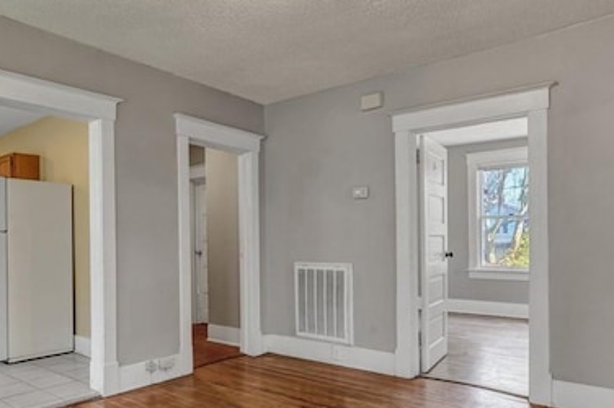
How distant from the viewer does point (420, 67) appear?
4063 mm

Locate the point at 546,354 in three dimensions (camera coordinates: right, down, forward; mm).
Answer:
(1578, 1043, 3413)

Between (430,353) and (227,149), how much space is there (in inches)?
103

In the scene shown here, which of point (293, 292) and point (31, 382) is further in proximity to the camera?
point (293, 292)

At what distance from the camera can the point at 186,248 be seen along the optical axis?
3.83 m

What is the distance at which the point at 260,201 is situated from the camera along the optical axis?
15.7 ft

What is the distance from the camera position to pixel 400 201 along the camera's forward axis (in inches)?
159

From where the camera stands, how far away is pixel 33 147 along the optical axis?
4.90m

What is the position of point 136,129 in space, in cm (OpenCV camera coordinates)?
(-135, -58, 352)

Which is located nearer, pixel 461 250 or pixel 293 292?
pixel 293 292

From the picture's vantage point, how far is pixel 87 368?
3.80 metres

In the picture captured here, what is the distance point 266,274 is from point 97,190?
2.06 m

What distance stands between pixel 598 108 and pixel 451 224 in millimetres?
4813

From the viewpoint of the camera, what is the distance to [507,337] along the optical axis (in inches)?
228

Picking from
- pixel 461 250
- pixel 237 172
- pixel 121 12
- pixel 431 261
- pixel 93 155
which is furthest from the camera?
pixel 461 250

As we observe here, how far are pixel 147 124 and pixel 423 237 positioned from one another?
2459 mm

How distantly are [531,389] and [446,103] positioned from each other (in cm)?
215

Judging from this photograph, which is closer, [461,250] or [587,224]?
[587,224]

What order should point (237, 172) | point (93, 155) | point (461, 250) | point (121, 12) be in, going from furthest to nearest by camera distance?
point (461, 250) > point (237, 172) > point (93, 155) > point (121, 12)

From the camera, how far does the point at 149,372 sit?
11.2 feet

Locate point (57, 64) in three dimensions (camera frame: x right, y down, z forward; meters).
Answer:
(-1.71, -0.96, 3.01)

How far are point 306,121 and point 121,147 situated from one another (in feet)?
6.16

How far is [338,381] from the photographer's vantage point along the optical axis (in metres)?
3.75
